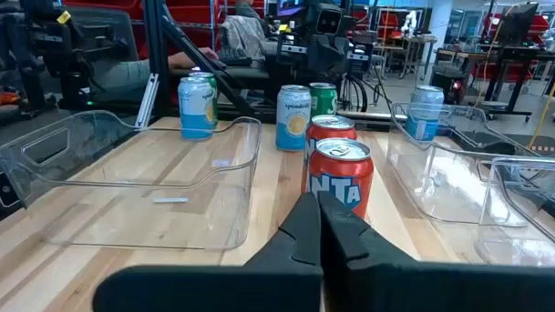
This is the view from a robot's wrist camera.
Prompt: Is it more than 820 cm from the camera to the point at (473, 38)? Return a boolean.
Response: False

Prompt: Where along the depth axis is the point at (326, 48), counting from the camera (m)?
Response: 0.514 m.

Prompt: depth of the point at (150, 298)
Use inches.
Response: 1.4 in.

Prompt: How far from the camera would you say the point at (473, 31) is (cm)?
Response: 433.9 cm.

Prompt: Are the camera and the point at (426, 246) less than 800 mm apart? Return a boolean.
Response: True

